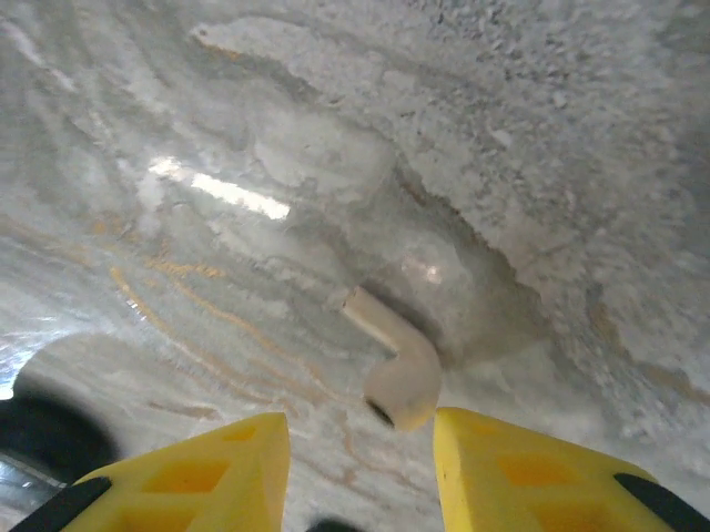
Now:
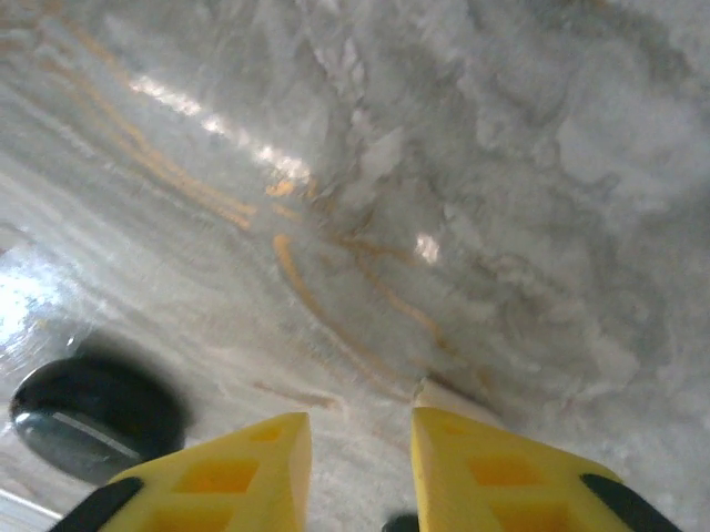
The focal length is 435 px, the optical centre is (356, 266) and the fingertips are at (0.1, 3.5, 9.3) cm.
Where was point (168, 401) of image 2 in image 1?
[92, 431]
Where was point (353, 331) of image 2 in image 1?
[197, 342]
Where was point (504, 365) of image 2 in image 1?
[320, 355]
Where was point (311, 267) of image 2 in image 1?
[144, 290]
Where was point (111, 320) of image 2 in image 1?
[26, 361]
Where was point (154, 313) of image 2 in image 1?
[54, 349]
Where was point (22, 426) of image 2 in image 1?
out of view
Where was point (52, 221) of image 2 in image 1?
out of view
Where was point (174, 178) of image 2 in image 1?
[25, 233]
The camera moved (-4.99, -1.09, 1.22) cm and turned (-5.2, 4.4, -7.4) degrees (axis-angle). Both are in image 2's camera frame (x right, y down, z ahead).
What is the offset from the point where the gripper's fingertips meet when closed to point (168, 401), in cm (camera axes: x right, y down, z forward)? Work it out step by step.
Same point in image 1: (92, 431)
Lens distortion: small
With the camera's turn undone = (92, 431) rotated by (5.2, -4.4, 7.4) degrees = (35, 357)
Disparity in x = 35 - 168 = -133 px
Pixels from centre = 35 - 356 = -321 px
Depth = (focal length * move right - pixels from centre * move ahead) / disparity = (435 * (-4.99) - (-321) * 1.22) / (-133) = (-2170.65 - (-391.62)) / (-133) = -1779.03 / (-133) = 13.4 cm
Right of the camera = (x - centre x) * depth / focal length = (168 - 356) * 13.4 / 435 = -5.8 cm
Down from the camera = (y - centre y) * depth / focal length = (401 - 266) * 13.4 / 435 = 4.2 cm
From the fingertips = (right, down, depth) - fingertips = (-5.8, 4.2, 13.4) - (0.1, 3.5, 9.3) = (-5.9, 0.7, 4.1) cm
Is that point where the fingertips would close? no
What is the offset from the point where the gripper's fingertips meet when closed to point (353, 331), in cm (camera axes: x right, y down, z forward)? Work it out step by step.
Same point in image 1: (197, 342)
Lens distortion: small
With the camera's turn undone = (197, 342) rotated by (5.2, -4.4, 7.4) degrees = (154, 280)
Disparity in x = 154 - 353 = -199 px
Pixels from centre = 154 - 356 = -202 px
Depth = (focal length * move right - pixels from centre * move ahead) / disparity = (435 * (-4.99) - (-202) * 1.22) / (-199) = (-2170.65 - (-246.44)) / (-199) = -1924.21 / (-199) = 9.7 cm
Right of the camera = (x - centre x) * depth / focal length = (353 - 356) * 9.7 / 435 = -0.1 cm
Down from the camera = (y - centre y) * depth / focal length = (331 - 266) * 9.7 / 435 = 1.4 cm
From the fingertips = (right, down, depth) - fingertips = (-0.1, 1.4, 9.7) - (0.1, 3.5, 9.3) = (-0.2, -2.1, 0.4) cm
Is that point where the fingertips would close? maybe
